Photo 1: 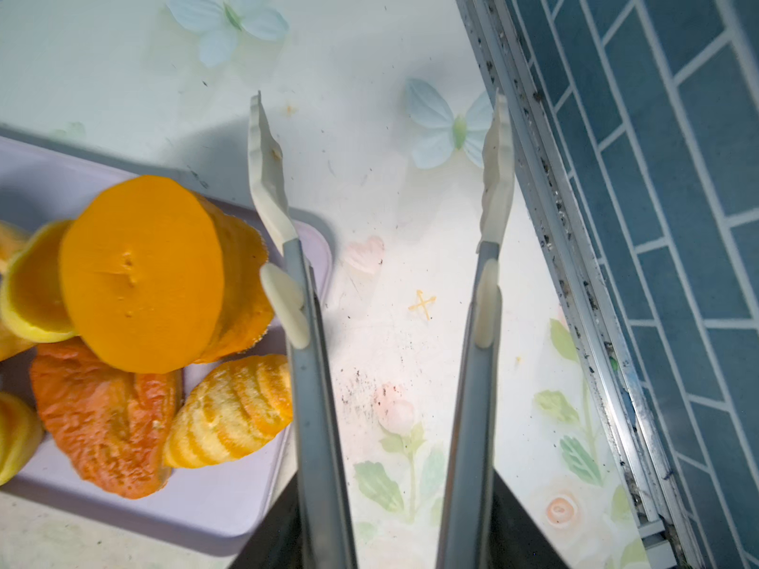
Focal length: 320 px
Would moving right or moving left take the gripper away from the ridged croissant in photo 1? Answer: Right.
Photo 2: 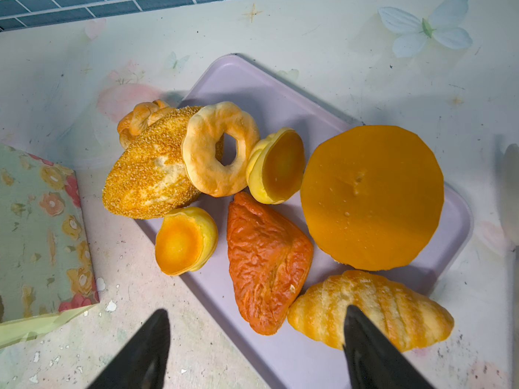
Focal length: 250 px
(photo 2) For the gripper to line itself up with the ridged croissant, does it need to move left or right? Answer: Right.
